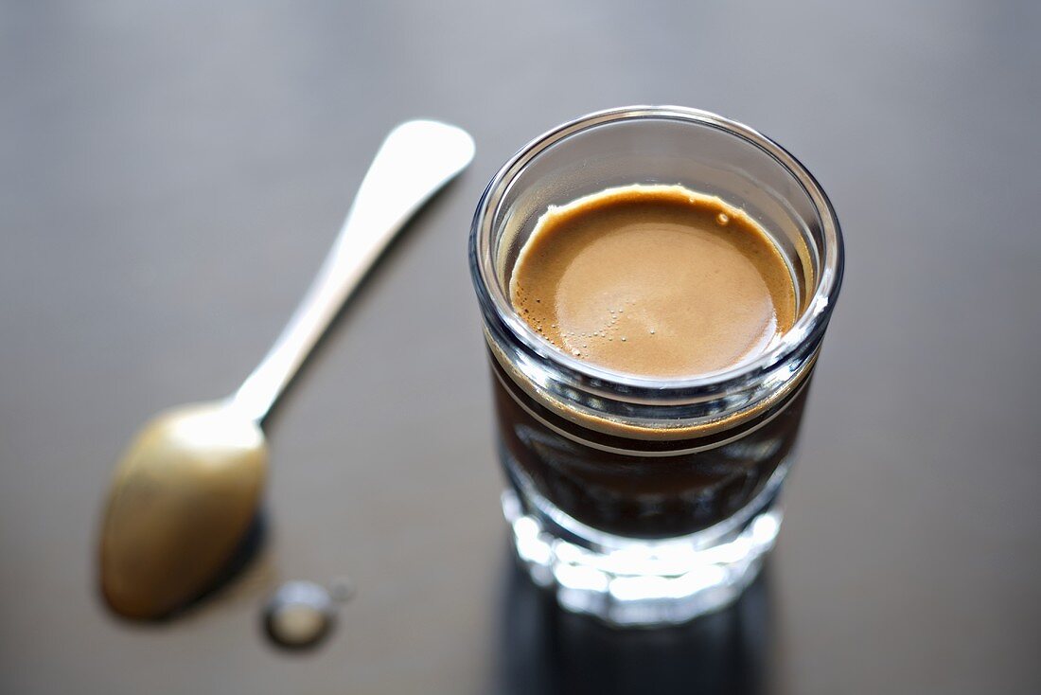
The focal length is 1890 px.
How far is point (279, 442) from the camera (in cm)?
36.3
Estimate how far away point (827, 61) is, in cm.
40.3
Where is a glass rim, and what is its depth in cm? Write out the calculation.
Location: (647, 383)
Endpoints: (472, 237), (841, 277)
Size in the image = √((841 − 472)² + (277 − 237)²) = 371 px
True size ≈ 5.7 cm
Depth = focal length × true size / size in the image = 1890 × 5.7 / 371 = 29.0 cm
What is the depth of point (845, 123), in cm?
39.4
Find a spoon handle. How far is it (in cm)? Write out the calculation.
Location: (361, 246)
Endpoints: (243, 413), (444, 123)
Size in the image = √((444 − 243)² + (413 − 123)²) = 353 px
True size ≈ 7.1 cm
Depth = focal length × true size / size in the image = 1890 × 7.1 / 353 = 38.0 cm
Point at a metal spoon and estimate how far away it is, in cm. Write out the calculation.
Location: (225, 437)
Endpoints: (113, 609), (441, 125)
Size in the image = √((441 − 113)² + (609 − 125)²) = 585 px
True size ≈ 10.8 cm
Depth = focal length × true size / size in the image = 1890 × 10.8 / 585 = 34.9 cm
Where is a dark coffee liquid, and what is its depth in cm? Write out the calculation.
Location: (657, 329)
Endpoints: (638, 536), (657, 186)
Size in the image = √((657 − 638)² + (536 − 186)²) = 351 px
True size ≈ 5.8 cm
Depth = focal length × true size / size in the image = 1890 × 5.8 / 351 = 31.2 cm
